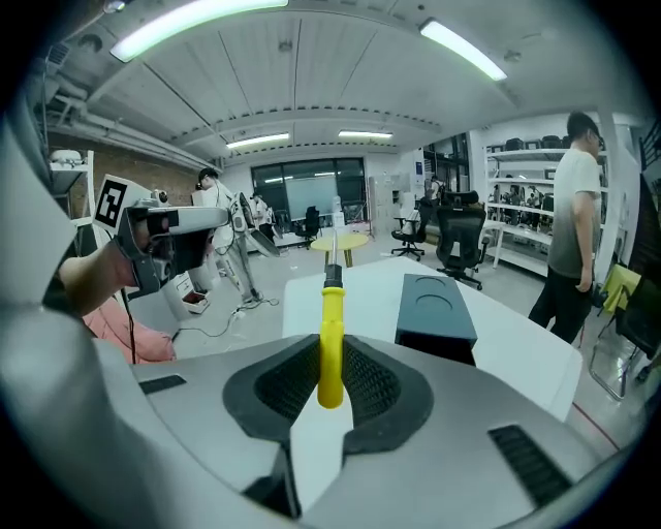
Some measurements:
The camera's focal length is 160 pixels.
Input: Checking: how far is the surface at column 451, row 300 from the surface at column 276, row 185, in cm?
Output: Just about 494.7 centimetres.
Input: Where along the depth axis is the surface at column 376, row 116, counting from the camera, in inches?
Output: That's 93.4 inches.
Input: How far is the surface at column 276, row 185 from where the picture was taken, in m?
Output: Looks like 4.252 metres.
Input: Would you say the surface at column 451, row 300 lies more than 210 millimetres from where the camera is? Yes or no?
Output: Yes.
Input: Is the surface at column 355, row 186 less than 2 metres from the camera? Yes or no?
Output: No.
